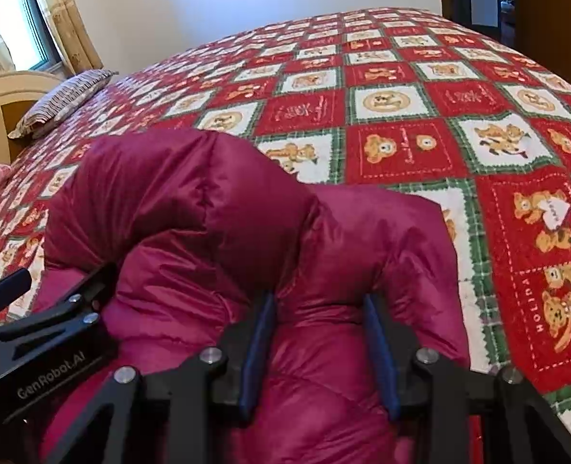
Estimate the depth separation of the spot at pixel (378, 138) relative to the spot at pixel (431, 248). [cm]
11.9 cm.
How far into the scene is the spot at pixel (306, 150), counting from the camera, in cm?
24.9 cm.
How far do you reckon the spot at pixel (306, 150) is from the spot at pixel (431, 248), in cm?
15.9 cm.
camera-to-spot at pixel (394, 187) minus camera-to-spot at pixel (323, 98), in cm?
-11.7 cm.
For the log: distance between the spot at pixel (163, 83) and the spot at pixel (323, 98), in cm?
46.2 cm.
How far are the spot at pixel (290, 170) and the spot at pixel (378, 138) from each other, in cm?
8.3 cm.
